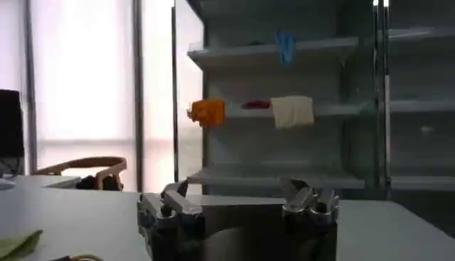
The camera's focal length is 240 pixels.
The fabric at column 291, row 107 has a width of 19.1 centimetres.
